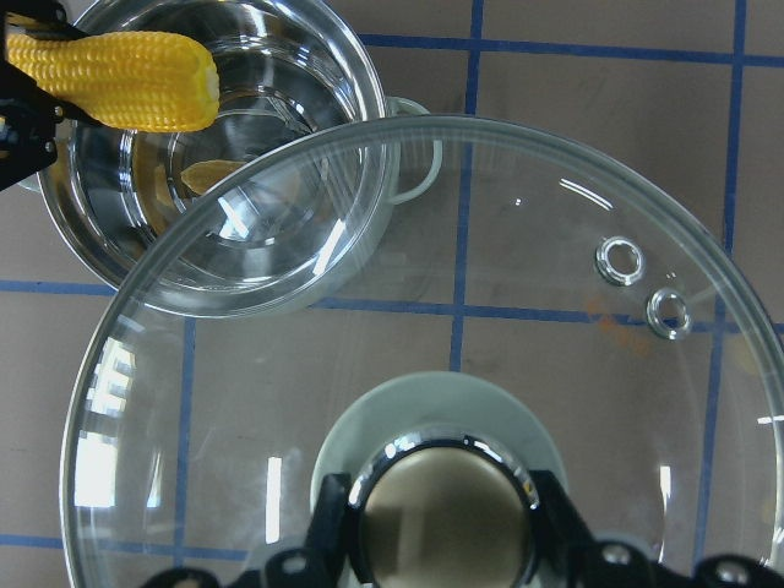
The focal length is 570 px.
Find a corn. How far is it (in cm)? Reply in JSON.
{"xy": [140, 80], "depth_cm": 28.1}
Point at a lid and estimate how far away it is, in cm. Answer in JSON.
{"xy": [610, 349], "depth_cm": 50.0}
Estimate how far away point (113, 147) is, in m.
0.43
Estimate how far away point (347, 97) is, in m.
0.42
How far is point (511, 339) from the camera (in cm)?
50.2
